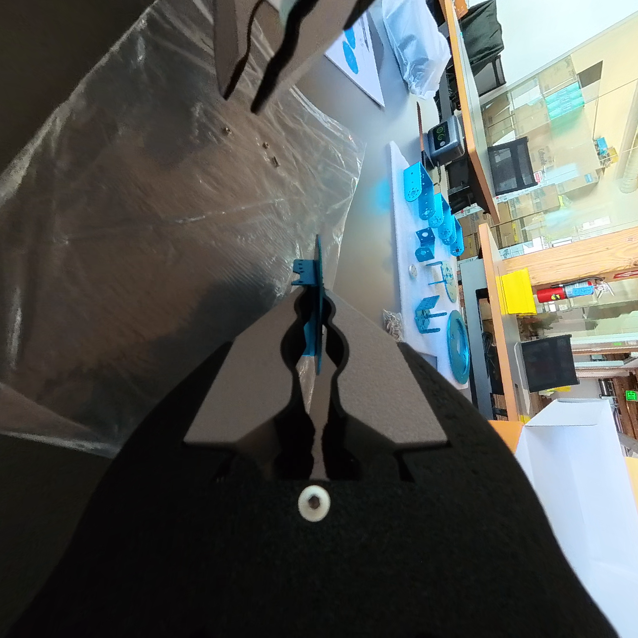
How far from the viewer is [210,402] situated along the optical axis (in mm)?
74

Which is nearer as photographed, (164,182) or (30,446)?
(30,446)

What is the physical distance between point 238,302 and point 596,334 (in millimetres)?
6525

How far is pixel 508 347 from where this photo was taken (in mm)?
1077

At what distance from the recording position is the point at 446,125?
0.565 metres

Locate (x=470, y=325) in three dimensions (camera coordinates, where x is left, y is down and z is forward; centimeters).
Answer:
(-66.8, 2.9, 117.9)

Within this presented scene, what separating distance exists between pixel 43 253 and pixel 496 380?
1.532m

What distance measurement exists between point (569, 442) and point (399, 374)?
762 millimetres

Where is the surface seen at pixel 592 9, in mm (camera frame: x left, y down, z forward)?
(-3610, -4088, 3531)

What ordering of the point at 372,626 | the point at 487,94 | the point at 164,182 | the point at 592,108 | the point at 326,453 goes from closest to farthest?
1. the point at 372,626
2. the point at 164,182
3. the point at 326,453
4. the point at 592,108
5. the point at 487,94

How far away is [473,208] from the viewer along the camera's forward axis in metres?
3.946

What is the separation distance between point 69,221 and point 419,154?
58.4 cm

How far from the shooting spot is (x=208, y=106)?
6.46 inches

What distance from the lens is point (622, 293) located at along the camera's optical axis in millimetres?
2872

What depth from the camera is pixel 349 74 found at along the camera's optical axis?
0.325 meters

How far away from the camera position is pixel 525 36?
13.073ft

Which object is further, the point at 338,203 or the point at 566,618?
the point at 338,203
